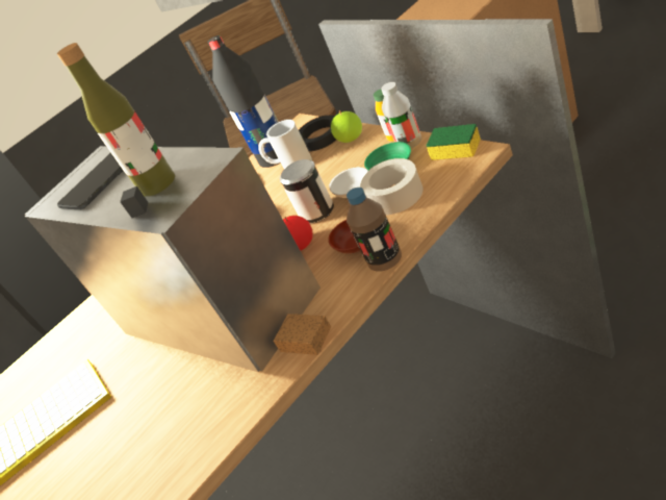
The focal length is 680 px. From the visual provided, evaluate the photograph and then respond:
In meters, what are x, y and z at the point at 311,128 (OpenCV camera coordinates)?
(-0.051, -0.291, 1.626)

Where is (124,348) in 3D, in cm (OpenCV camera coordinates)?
(-39.6, 18.6, 128.3)

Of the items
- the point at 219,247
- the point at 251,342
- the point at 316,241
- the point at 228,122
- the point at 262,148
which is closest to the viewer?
the point at 219,247

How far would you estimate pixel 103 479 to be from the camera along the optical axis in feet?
3.455

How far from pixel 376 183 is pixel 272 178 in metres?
0.316

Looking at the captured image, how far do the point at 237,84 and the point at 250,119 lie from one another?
8.4cm

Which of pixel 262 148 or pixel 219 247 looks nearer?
pixel 219 247

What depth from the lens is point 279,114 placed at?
2735 mm

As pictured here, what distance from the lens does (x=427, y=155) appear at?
1376 millimetres

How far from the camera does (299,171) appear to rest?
130.0 centimetres

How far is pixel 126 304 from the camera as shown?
3.903 feet

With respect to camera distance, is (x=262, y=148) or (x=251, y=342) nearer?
(x=251, y=342)

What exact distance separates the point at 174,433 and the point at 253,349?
0.595 ft

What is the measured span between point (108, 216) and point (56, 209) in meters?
0.145

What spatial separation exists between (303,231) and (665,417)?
1.087 m

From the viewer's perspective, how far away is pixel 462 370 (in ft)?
6.682

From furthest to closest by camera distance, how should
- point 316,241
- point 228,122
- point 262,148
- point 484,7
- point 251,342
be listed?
point 228,122
point 484,7
point 262,148
point 316,241
point 251,342

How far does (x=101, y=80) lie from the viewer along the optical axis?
925 millimetres

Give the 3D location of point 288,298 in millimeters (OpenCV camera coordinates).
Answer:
(-74, 81, 1131)

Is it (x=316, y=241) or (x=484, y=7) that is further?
(x=484, y=7)

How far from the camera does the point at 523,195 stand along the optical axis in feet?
5.419

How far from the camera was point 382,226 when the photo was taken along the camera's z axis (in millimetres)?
1117

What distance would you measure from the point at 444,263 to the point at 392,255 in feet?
3.290
